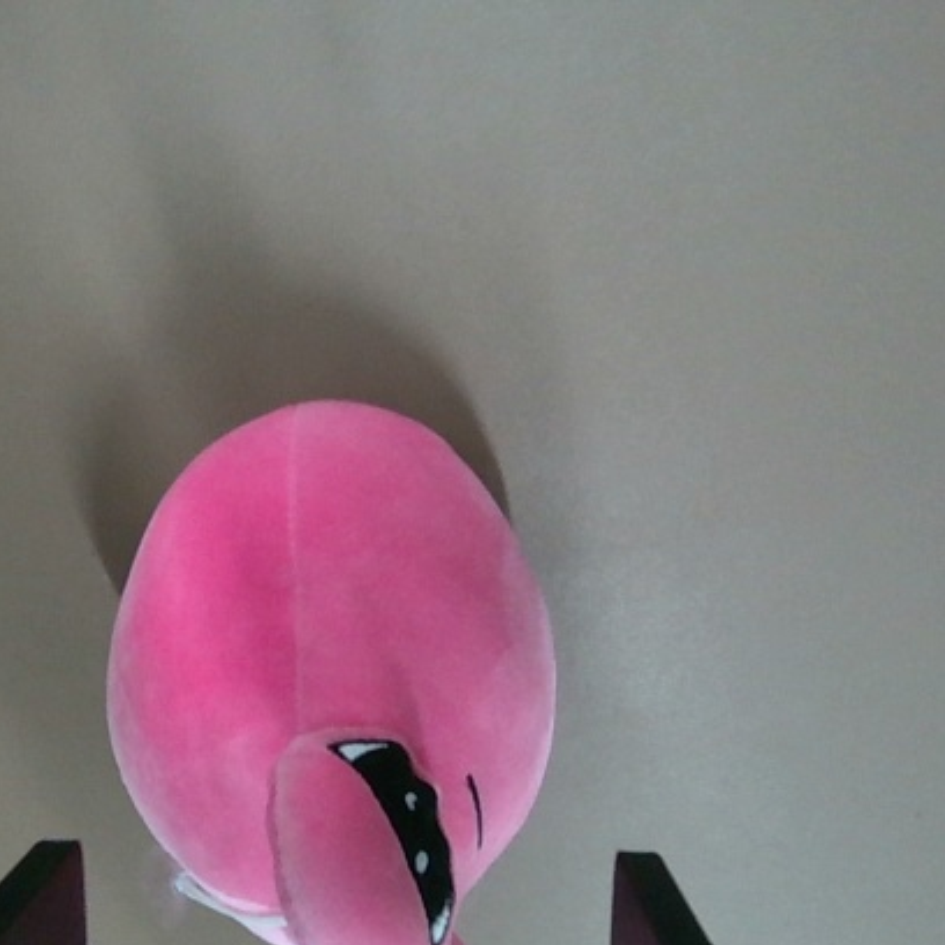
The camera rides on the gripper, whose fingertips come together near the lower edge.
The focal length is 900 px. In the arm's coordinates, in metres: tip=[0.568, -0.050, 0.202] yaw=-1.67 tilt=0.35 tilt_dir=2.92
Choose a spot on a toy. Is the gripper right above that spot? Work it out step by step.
Toy: at (330, 652)
Spot straight below the gripper: (360, 812)
Gap right in the picture ≈ -0.010 m
Gap up in the picture ≈ 0.014 m
Picture right, in the arm's axes = (cos(yaw), sin(yaw)) = (cos(-1.67), sin(-1.67)) = (-0.099, -0.995)
Picture up, in the arm's axes = (-sin(yaw), cos(yaw)) = (0.995, -0.099)
Move = gap right * picture right + gap up * picture up = -0.010 * (-0.099, -0.995) + 0.014 * (0.995, -0.099) = (0.015, 0.009) m
Goal = tip + move = (0.568, -0.050) + (0.015, 0.009) = (0.583, -0.041) m
Length of the move = sqrt(0.015^2 + 0.009^2) = 0.017 m
Lined up (within 0.02 m)? 0.017 < 0.02, so yes
